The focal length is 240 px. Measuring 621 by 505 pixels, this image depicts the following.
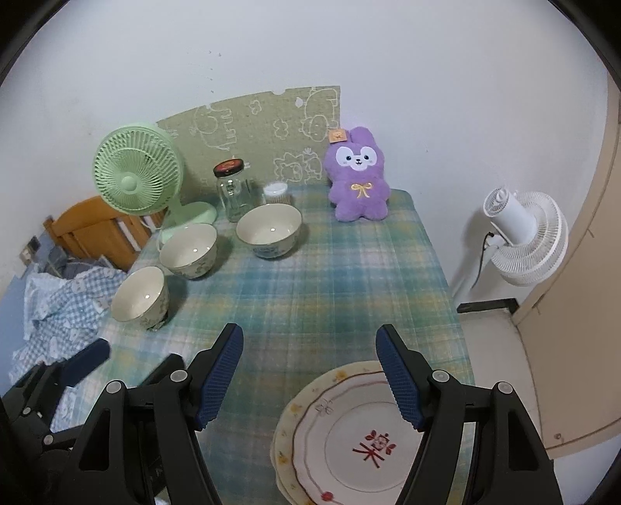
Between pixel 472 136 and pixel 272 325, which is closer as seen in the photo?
pixel 272 325

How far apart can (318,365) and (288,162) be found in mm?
493

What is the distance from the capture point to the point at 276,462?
19.1cm

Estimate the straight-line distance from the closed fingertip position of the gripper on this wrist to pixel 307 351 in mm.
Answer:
215

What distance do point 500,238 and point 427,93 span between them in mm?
424

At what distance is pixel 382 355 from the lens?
4.20 inches

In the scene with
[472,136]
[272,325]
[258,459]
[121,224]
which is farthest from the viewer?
[121,224]

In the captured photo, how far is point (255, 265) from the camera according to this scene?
454 mm

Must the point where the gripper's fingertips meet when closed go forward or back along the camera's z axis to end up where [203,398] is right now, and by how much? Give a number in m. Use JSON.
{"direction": "back", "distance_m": 0.062}

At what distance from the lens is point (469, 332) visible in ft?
3.287

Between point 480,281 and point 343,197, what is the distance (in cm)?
85.4

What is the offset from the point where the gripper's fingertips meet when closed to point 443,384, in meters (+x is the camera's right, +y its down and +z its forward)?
(0.047, 0.006, -0.061)

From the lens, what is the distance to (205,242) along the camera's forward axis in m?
0.449

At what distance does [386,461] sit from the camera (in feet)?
0.619

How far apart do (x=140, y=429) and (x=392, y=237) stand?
0.492 metres

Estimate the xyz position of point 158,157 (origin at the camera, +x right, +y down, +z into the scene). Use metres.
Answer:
(-0.281, -0.201, 0.348)

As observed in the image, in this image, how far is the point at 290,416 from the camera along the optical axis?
0.227 metres

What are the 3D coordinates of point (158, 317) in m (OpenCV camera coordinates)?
(-0.252, 0.086, 0.336)

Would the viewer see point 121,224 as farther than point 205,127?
Yes

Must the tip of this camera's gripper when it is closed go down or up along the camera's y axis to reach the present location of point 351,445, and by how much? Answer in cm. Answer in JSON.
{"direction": "down", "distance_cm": 16.7}

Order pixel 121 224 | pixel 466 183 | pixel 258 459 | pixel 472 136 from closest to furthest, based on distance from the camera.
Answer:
pixel 258 459 < pixel 472 136 < pixel 466 183 < pixel 121 224

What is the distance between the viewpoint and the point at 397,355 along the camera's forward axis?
0.090 m

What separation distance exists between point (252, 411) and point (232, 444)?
0.188 feet

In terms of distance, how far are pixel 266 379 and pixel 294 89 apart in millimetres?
577

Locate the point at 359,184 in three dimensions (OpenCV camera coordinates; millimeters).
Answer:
(105, -171, 474)

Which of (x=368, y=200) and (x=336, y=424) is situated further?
(x=368, y=200)

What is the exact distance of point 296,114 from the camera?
486 millimetres
